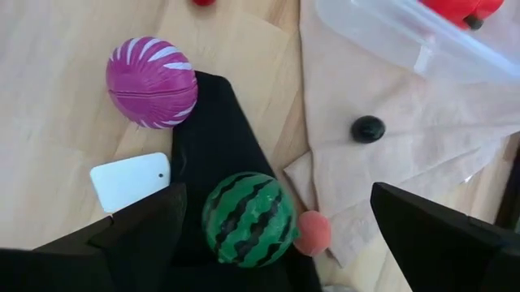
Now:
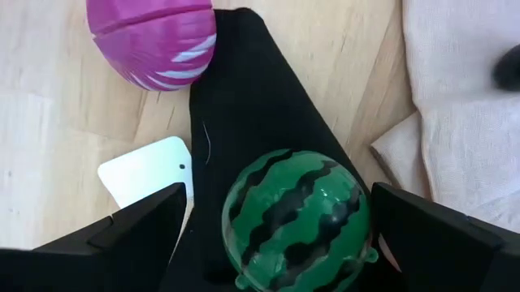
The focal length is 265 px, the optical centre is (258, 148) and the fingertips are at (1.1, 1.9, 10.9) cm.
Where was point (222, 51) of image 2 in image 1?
[200, 105]
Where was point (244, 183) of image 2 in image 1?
[219, 192]
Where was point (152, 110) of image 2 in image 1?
[133, 135]
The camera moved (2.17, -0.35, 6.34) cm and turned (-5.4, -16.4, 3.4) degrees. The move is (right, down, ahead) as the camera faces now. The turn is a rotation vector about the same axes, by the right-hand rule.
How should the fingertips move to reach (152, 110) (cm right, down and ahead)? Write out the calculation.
In image 1: (133, 135)
Lens distortion: small
Without the rotation = (133, 135) rotated by (5.4, 16.4, -3.4) degrees = (215, 117)
Disparity in x = 215 - 152 = 63 px
Pixels from centre = 215 - 258 = -43 px
Depth = (focal length * move right - pixels from centre * move ahead) / disparity = (265 * 2.17 - (-43) * 6.34) / 63 = (575.05 - (-272.62)) / 63 = 847.67 / 63 = 13.5 cm
Right of the camera = (x - centre x) * depth / focal length = (152 - 258) * 13.5 / 265 = -5.4 cm
Down from the camera = (y - centre y) * depth / focal length = (110 - 148) * 13.5 / 265 = -1.9 cm
From the fingertips = (right, down, depth) - fingertips = (-5.4, -1.9, 13.5) - (1.1, 1.9, 10.9) = (-6.5, -3.8, 2.6) cm
Is that point where the fingertips would close? no
